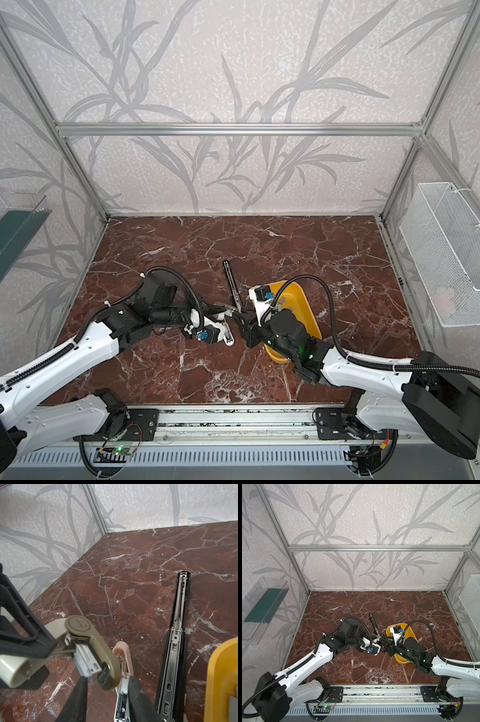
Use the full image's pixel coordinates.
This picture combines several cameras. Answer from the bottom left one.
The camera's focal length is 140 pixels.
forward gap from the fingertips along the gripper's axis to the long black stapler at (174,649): 0.101 meters.
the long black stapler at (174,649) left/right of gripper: Right.
